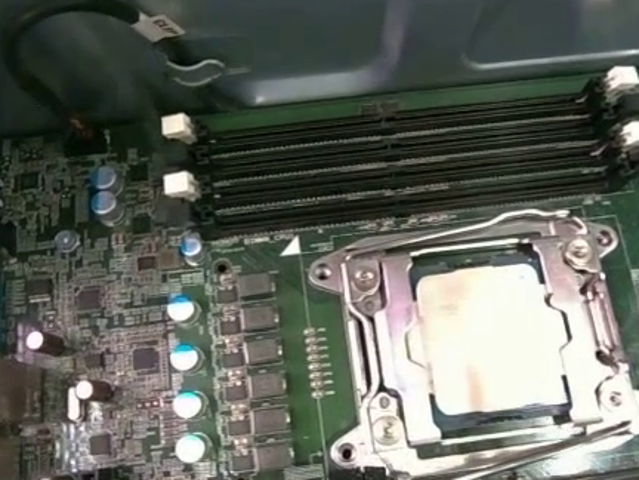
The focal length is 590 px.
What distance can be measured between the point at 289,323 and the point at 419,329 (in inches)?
1.59

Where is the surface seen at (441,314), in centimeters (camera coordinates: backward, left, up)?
(-17.8, -3.7, -2.3)

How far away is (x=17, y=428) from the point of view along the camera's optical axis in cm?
16.9

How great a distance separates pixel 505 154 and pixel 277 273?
8.7 cm

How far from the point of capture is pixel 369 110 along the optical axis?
8.13 inches

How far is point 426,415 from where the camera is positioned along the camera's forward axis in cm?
16.9

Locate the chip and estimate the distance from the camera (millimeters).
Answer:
(482, 337), 175 millimeters

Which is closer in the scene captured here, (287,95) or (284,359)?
(284,359)

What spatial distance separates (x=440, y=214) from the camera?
0.196 meters

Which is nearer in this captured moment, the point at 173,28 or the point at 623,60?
the point at 173,28

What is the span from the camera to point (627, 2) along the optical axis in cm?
18.3

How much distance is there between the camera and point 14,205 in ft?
0.644

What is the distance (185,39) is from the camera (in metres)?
0.177

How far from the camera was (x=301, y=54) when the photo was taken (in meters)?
0.191

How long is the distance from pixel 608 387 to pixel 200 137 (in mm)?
148

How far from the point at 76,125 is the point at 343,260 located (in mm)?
95

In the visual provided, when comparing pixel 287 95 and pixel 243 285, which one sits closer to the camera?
pixel 243 285

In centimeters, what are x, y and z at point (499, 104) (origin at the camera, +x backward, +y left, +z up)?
(-20.5, -6.2, 4.7)
